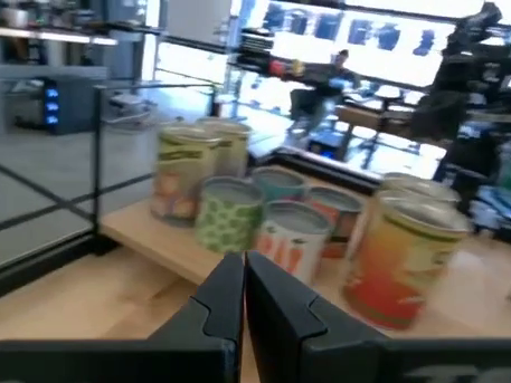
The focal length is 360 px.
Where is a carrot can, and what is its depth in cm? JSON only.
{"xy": [296, 228], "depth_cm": 32.3}
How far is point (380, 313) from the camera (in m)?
0.29
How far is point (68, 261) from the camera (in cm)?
37.6
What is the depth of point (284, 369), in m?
0.07
